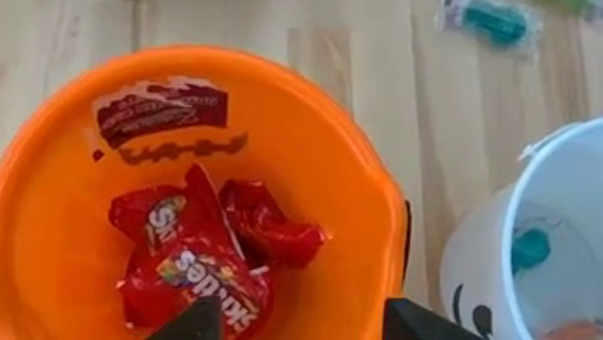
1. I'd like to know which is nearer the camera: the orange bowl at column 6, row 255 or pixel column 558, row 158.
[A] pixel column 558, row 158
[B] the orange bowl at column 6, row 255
[B] the orange bowl at column 6, row 255
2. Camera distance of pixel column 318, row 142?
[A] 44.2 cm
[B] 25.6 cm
[B] 25.6 cm
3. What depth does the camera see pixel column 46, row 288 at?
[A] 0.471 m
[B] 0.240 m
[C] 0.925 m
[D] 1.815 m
[B] 0.240 m
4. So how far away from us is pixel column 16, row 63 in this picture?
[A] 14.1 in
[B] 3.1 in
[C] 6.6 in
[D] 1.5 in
[A] 14.1 in
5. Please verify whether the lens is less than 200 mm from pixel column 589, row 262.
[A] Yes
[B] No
[B] No
